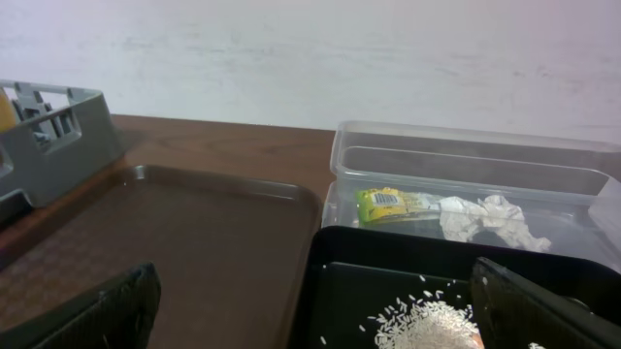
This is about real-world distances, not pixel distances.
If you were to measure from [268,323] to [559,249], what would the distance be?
313mm

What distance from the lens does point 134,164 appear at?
1.579 feet

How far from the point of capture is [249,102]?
61.0 centimetres

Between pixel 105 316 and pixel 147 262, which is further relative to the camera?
pixel 147 262

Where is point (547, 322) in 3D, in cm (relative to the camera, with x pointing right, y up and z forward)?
(4.8, -3.0, 6.2)

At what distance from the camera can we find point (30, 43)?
1.989 ft

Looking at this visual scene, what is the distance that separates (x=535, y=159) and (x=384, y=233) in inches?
8.51

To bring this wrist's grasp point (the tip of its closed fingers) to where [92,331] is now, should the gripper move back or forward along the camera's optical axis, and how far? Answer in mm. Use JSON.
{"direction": "back", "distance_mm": 24}

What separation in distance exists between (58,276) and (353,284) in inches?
10.94

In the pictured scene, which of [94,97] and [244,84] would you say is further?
[244,84]

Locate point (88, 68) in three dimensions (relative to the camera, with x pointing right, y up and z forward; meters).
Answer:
(-0.432, 0.207, 0.616)

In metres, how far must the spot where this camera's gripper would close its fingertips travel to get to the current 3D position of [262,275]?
0.22

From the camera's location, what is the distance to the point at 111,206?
1.273 feet

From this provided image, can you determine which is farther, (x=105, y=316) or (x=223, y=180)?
(x=223, y=180)

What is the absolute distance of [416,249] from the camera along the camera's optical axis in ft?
1.00

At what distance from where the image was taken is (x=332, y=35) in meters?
0.53

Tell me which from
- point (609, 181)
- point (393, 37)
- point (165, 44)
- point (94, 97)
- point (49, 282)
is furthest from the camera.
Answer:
point (165, 44)

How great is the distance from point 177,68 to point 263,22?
0.19 metres

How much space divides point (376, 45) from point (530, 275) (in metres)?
0.41

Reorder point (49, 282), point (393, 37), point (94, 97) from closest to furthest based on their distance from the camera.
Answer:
point (49, 282) < point (94, 97) < point (393, 37)

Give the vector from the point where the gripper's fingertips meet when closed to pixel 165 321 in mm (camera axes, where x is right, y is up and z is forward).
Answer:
(-117, -88, 164)

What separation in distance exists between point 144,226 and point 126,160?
0.18 m

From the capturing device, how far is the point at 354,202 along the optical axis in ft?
1.24

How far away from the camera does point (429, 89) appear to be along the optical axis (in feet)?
1.83

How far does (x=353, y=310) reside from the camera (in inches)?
10.81

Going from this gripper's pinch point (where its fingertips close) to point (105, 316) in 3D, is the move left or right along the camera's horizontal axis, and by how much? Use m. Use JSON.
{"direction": "left", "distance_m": 0.048}

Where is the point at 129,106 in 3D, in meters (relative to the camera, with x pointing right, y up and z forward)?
(-0.367, 0.138, 0.645)
